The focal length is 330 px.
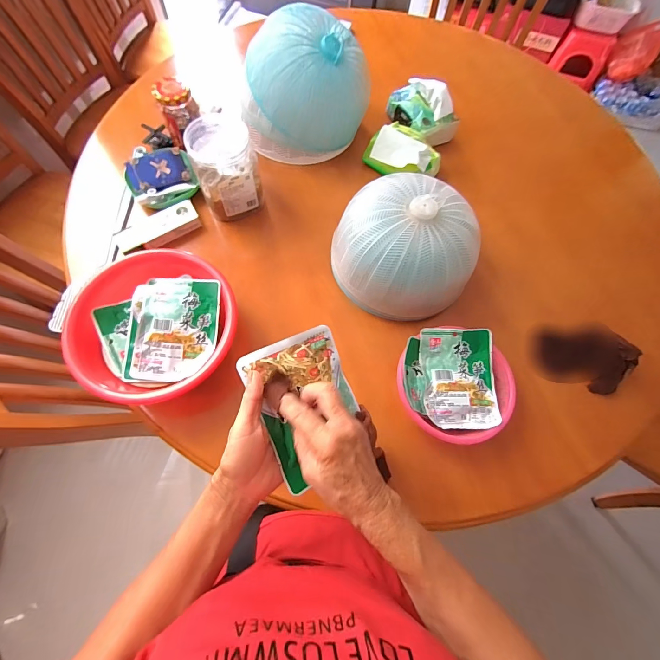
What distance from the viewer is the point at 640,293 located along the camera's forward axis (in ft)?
2.01

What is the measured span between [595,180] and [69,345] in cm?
99.6

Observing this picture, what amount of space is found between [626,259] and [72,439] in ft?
3.24

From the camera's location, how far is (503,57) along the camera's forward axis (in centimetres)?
80.1

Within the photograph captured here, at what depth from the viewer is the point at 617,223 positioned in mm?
658

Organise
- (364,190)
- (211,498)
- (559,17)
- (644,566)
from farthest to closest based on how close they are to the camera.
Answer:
(559,17), (644,566), (364,190), (211,498)

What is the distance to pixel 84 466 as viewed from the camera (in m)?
1.17

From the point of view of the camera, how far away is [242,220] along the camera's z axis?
63.6cm

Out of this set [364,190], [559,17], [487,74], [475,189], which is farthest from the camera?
[559,17]

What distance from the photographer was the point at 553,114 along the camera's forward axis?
76.1 cm

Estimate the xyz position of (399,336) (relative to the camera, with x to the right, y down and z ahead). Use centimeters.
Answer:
(11.5, 1.0, 55.5)

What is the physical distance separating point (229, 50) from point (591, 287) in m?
2.40

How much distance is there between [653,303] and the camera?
0.61 m

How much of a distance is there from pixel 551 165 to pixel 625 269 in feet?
0.87

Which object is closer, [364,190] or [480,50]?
[364,190]

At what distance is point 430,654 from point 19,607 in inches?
58.82

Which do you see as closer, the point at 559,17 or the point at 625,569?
the point at 625,569

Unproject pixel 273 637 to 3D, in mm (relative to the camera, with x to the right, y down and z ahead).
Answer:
(-39, 212, 230)

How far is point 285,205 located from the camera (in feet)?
2.13

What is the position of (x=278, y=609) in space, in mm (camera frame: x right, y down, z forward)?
(-39, 210, 251)

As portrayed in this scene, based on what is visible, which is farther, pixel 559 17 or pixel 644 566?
pixel 559 17

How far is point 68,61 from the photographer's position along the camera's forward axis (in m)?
1.08

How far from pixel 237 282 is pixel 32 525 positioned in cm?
119.8
